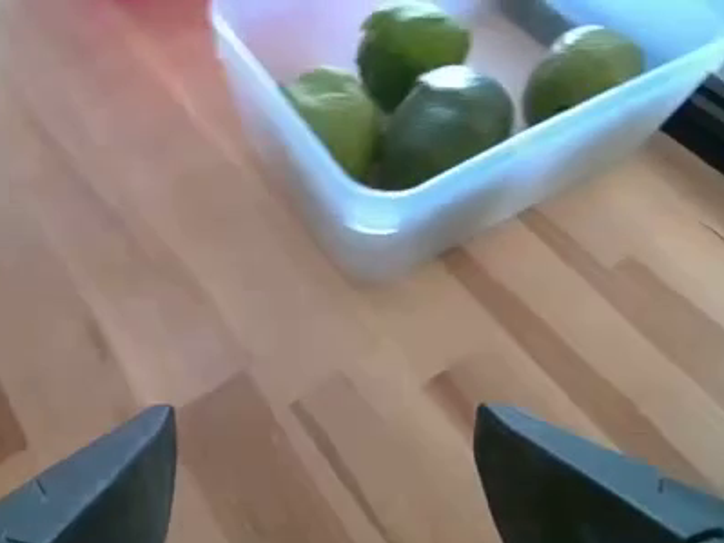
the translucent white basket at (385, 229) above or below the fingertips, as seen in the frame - above
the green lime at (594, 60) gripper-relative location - right by 0.121m, then up by 0.075m, then forward by 0.176m
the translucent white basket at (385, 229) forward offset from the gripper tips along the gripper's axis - 0.103m
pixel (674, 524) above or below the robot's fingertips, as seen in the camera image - below
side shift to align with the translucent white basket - right by 0.024m
